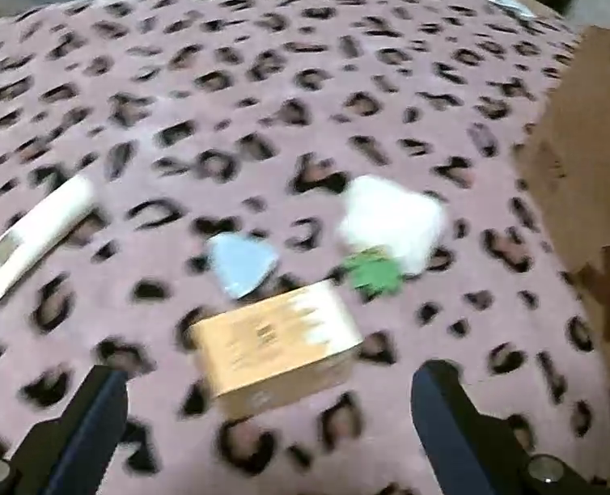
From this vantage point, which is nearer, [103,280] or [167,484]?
[167,484]

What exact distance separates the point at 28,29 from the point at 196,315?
1.378 feet

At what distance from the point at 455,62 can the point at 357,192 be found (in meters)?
0.26

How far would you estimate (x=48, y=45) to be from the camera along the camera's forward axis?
1.499 ft

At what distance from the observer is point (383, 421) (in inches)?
11.10

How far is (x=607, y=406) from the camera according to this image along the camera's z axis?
30.0 centimetres

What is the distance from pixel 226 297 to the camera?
315 mm

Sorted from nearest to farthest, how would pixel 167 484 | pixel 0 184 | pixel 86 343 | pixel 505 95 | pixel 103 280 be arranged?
pixel 167 484
pixel 86 343
pixel 103 280
pixel 0 184
pixel 505 95

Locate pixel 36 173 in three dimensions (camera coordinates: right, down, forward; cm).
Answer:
(-20.8, -5.7, 34.5)

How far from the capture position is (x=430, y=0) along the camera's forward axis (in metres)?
0.60

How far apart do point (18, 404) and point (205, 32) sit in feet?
1.34

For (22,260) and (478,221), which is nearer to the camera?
(22,260)

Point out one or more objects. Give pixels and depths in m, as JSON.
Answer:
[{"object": "white pouch", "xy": [389, 217], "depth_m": 0.332}, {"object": "small tan box", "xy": [280, 350], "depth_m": 0.255}, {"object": "pink leopard-print cover", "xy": [41, 152], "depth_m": 0.361}, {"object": "white stick-shaped tube", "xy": [29, 239], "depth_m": 0.288}]

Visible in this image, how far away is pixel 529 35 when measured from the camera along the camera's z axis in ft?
1.91

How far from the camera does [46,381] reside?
10.34 inches

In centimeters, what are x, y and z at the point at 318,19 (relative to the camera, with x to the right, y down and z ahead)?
(1.8, -25.8, 52.4)

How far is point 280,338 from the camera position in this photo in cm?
25.9

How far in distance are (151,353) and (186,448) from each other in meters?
0.06
